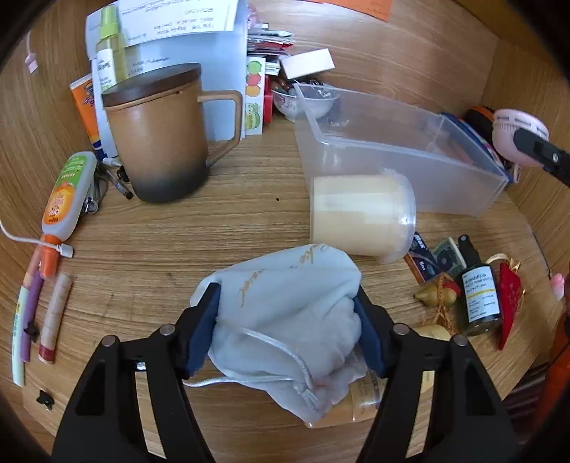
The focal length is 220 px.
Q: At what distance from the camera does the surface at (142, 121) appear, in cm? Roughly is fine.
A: about 12 centimetres
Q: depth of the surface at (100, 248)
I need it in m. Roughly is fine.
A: about 0.15 metres
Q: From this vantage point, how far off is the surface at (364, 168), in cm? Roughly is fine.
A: about 16 centimetres
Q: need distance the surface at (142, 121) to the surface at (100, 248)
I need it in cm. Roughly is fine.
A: about 12 centimetres
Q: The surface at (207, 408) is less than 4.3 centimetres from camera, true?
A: no
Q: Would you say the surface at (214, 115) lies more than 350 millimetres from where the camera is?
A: no
